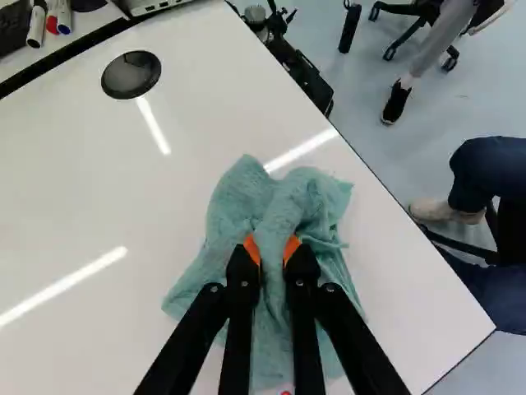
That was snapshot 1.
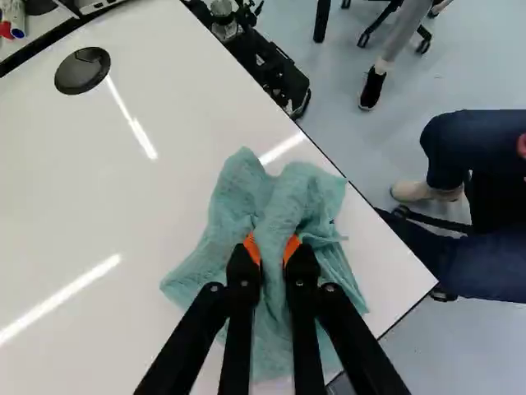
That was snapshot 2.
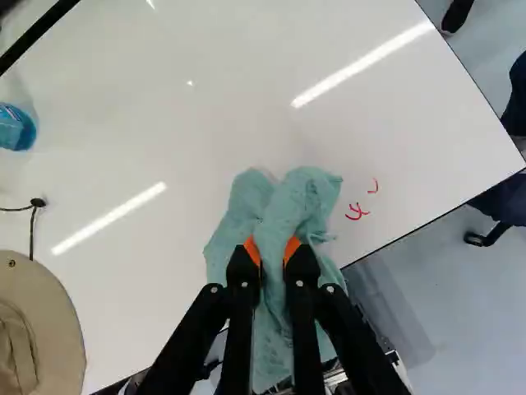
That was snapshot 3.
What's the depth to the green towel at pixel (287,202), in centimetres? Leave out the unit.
14.8

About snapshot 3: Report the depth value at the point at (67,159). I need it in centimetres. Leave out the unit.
31.5

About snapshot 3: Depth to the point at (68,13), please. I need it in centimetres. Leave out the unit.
32.4

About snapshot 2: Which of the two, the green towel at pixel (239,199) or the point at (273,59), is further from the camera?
point at (273,59)

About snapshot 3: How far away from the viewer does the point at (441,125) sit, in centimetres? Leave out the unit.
24.8

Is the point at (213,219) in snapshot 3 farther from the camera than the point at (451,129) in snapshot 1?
nope

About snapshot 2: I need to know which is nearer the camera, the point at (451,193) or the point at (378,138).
point at (451,193)

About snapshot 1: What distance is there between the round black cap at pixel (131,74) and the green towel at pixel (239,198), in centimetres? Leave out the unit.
26.9

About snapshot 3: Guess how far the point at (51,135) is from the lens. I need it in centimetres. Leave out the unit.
31.9

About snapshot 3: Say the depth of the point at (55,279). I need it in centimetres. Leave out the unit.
31.0

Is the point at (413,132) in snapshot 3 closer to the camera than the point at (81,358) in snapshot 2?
nope

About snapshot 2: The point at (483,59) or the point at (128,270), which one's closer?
point at (128,270)

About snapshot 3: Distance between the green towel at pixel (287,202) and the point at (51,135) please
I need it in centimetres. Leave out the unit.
43.1

